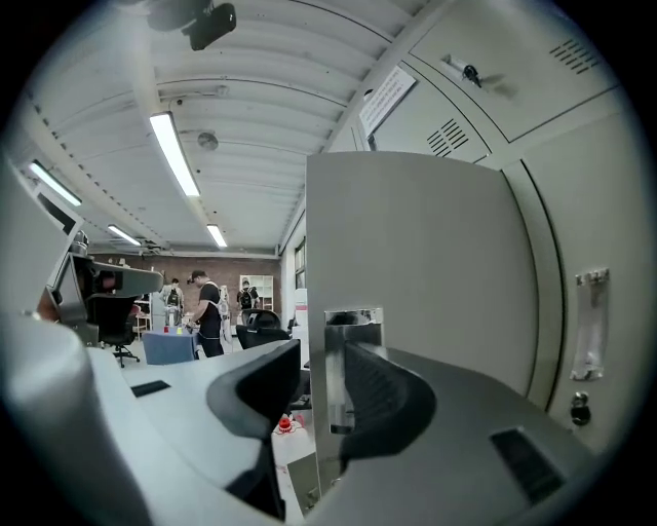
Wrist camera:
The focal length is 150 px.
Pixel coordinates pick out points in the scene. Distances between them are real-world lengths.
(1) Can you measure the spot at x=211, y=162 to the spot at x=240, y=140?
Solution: About 55.3 centimeters.
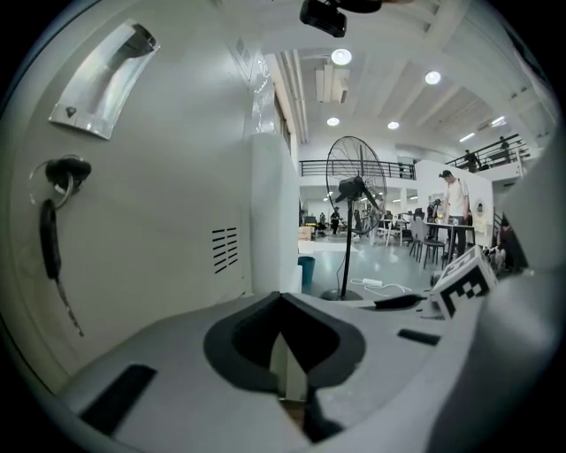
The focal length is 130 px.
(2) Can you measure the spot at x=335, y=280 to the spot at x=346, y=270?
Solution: About 67.7 centimeters.
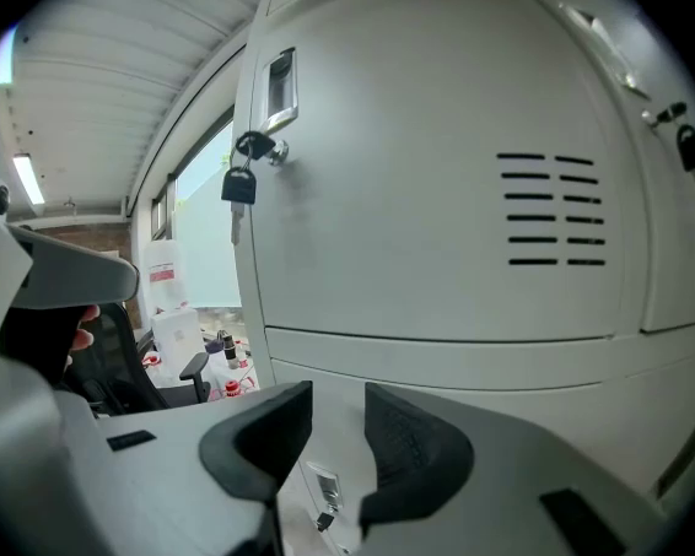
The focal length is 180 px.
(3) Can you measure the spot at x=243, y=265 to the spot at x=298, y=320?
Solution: About 7.4 centimeters.
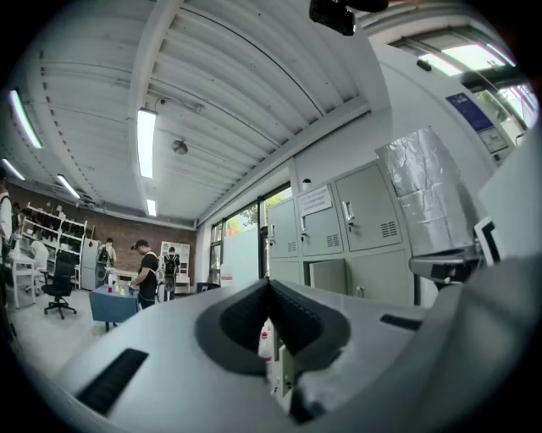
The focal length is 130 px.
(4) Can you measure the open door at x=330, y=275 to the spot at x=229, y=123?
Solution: About 176.6 centimeters.
